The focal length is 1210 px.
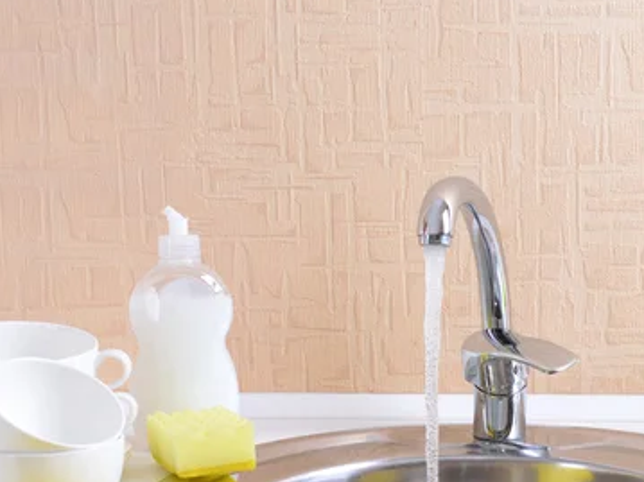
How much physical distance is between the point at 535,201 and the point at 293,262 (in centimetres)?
28

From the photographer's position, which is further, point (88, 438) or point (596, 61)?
point (596, 61)

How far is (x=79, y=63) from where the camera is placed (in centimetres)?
141

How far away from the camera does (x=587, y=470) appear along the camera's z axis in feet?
3.95

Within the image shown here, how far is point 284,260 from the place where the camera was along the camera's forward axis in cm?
139

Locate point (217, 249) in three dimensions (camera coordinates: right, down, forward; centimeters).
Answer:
(-12, 1, 140)

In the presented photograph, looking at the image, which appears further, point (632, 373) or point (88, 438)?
point (632, 373)

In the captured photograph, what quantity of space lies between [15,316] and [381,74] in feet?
1.68

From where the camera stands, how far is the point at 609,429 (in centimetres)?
131

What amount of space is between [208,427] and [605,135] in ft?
1.80

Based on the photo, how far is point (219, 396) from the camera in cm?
123

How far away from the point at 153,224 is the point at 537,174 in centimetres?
44

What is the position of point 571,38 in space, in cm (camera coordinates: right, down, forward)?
(27, -22, 133)

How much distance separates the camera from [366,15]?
1361mm

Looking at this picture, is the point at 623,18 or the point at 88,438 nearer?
the point at 88,438

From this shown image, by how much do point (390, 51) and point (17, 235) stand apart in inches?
19.0

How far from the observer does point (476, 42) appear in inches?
52.9

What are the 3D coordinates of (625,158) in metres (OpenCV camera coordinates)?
(0.34, -0.09, 1.33)

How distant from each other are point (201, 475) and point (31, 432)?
20cm

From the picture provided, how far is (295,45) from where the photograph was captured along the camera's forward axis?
54.1 inches

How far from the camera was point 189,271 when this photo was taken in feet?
4.15
